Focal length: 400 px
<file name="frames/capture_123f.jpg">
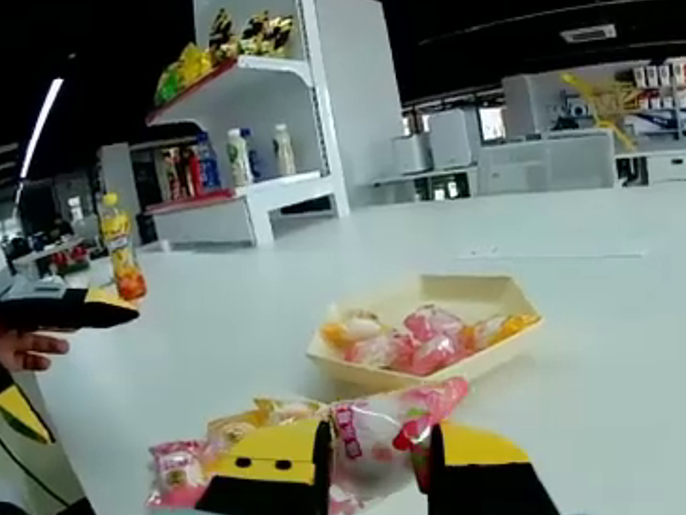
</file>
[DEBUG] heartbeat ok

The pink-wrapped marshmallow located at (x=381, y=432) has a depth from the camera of 10.7 cm.
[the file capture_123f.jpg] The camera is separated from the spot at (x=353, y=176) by 303.7 cm.
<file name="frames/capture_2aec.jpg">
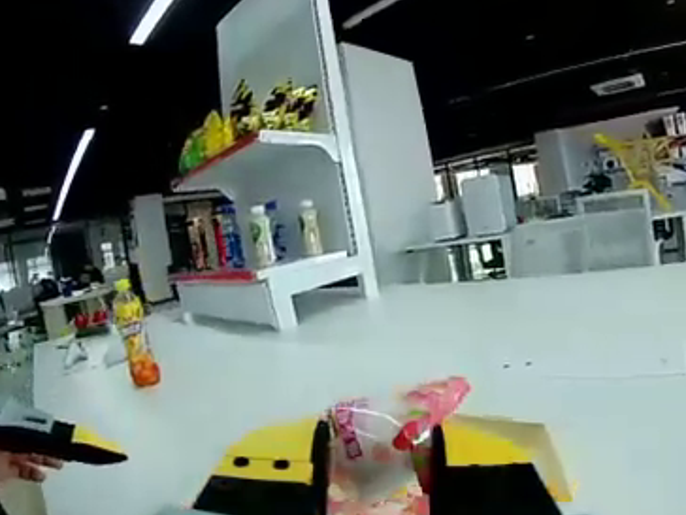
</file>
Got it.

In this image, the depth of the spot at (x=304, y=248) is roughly 130.7 cm.
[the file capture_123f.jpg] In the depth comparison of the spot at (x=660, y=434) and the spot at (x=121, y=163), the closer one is the spot at (x=660, y=434).
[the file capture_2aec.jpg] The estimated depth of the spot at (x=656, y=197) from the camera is 186.6 cm.
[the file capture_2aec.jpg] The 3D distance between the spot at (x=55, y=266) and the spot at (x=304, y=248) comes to 619.8 cm.
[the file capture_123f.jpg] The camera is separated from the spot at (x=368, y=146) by 319.1 cm.
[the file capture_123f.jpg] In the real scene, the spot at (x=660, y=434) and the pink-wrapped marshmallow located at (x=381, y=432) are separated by 19.2 cm, point to point.
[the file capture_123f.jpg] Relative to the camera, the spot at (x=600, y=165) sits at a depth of 96.6 cm.
